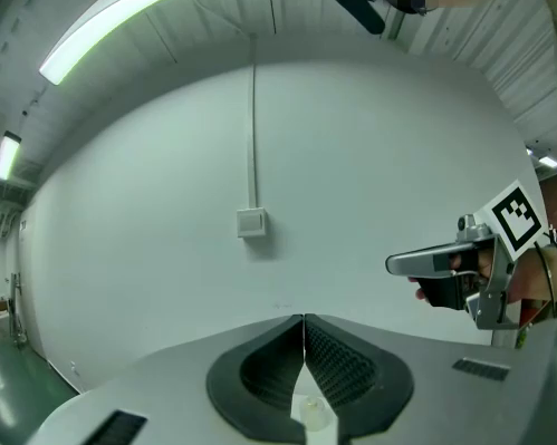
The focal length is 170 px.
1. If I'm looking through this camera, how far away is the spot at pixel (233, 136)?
64.9 centimeters.
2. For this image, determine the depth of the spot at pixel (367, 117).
58.0 centimeters.
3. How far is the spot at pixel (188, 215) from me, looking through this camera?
61.8 centimeters.
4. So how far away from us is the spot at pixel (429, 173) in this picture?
49.9 centimeters.
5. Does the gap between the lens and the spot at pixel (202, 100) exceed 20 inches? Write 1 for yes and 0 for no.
1
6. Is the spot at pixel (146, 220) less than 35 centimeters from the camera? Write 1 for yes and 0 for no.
0
